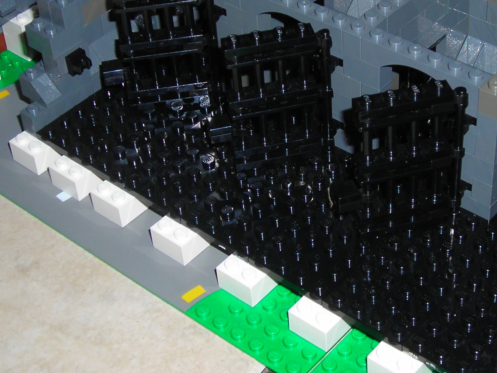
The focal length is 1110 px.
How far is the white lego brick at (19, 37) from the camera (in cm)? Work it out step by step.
Edge pixels: (27, 8), (27, 59)
True size ~ 2.2 cm
Size in pixels = 59 - 8 = 51 px
Distance = focal length * true size / size in pixels = 1110 * 2.2 / 51 = 47.9 cm
